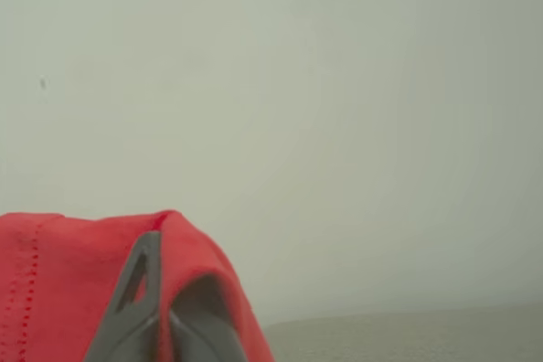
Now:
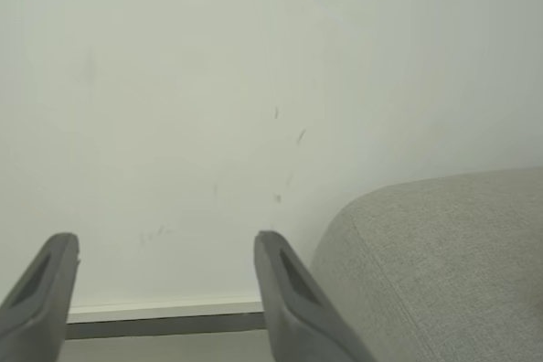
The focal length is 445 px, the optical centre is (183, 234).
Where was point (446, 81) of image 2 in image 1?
[334, 225]
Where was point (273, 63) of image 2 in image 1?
[170, 198]
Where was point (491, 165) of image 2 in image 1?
[382, 304]
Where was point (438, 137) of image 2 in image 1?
[330, 276]
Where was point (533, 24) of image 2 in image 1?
[411, 178]
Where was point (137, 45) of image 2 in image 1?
[35, 172]
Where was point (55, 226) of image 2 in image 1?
out of view
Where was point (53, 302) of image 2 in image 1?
on the gripper
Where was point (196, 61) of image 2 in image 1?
[94, 191]
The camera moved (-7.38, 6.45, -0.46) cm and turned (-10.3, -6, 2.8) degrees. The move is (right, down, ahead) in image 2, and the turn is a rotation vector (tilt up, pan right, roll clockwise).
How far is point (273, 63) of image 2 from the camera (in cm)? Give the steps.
In image 1: (170, 198)
Lens distortion: small
Without the rotation = (170, 198) rotated by (10.3, 6, -2.8) degrees = (213, 115)
Parallax in x = 213 - 273 = -60 px
Pixels from centre = 213 - 183 = 30 px
Depth = (focal length · move right - pixels from centre · move ahead) / parallax = (445 · (-7.38) - 30 · (-0.46)) / (-60) = (-3284.1 - (-13.8)) / (-60) = -3270.3 / (-60) = 54.5 cm
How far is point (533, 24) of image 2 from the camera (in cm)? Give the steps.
In image 1: (411, 178)
Lens distortion: too large to triangulate
Depth by eye ≈ 49.1 cm
